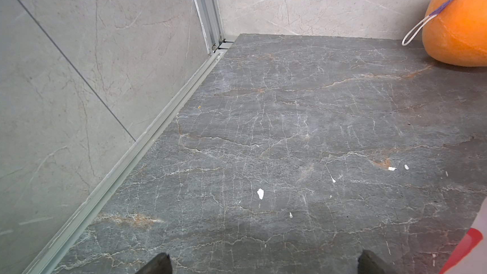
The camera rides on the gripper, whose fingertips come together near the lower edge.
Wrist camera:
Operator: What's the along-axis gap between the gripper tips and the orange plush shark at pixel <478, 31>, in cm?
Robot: Roughly 19.4 cm
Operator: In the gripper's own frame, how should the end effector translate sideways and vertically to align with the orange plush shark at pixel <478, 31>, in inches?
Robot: 9.7 in right / 4.5 in up
